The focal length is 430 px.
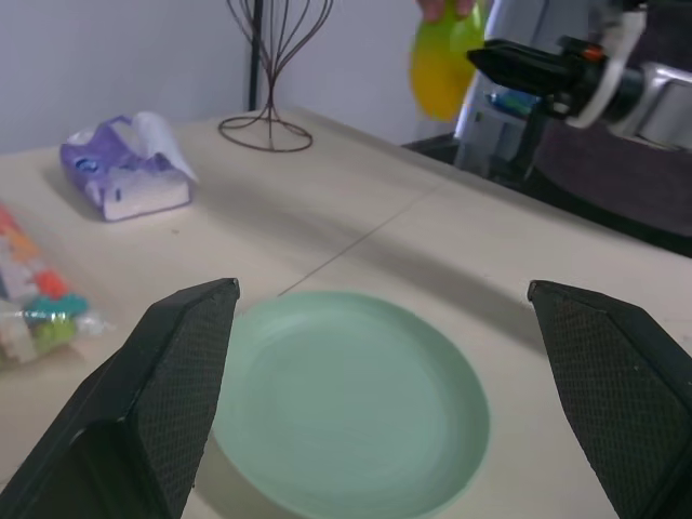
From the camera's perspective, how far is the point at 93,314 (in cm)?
27.7

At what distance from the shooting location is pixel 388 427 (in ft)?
0.935

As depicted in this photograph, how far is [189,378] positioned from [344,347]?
272 mm

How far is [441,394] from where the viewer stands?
31.5 centimetres

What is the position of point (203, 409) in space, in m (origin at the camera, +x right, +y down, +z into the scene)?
(-0.027, 0.028, 0.080)

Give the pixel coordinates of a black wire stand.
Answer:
[275,66]

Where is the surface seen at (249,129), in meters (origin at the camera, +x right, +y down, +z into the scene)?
(-0.165, -0.222, 0.725)

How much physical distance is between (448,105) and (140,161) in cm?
30.9

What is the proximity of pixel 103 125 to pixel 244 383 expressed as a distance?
0.367 metres

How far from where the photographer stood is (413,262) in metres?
0.473

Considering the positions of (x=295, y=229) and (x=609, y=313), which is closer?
(x=609, y=313)

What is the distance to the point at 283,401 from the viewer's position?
288 millimetres

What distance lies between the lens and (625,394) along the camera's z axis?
6.8 centimetres

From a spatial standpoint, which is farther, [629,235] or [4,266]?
[629,235]

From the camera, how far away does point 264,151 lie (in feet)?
2.149

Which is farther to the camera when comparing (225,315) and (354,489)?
(354,489)

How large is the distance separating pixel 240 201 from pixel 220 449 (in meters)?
0.331

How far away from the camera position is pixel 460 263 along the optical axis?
488 mm
